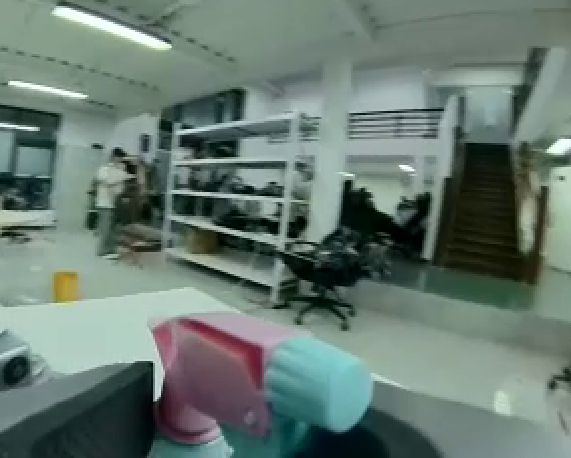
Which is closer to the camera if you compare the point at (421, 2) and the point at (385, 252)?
the point at (421, 2)
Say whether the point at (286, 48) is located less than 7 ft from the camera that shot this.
no
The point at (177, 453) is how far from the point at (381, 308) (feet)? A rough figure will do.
11 ft
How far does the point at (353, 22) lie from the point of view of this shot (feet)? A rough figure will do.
8 ft
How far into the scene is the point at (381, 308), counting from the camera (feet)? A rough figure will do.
10 ft
